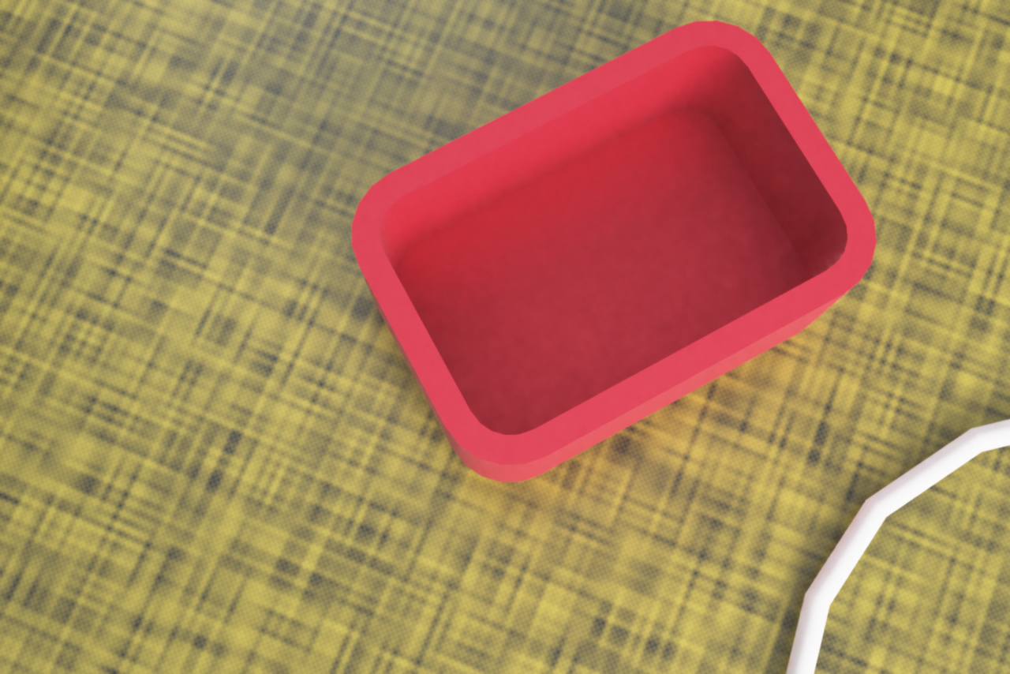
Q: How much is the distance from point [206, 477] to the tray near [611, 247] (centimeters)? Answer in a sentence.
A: The actual distance between point [206, 477] and the tray near [611, 247] is close to 10.7 cm.
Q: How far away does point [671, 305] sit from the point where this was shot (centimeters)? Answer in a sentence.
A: The distance from the camera to point [671, 305] is 26.6 cm.
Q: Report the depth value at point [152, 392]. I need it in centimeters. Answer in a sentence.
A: The range from the camera to point [152, 392] is 26.4 cm.
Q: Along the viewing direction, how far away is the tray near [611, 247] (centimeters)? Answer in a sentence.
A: Seen from the camera, the tray near [611, 247] lies at a depth of 26.9 cm.
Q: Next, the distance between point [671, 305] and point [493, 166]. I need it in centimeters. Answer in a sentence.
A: The Euclidean distance from point [671, 305] to point [493, 166] measures 5.4 cm.
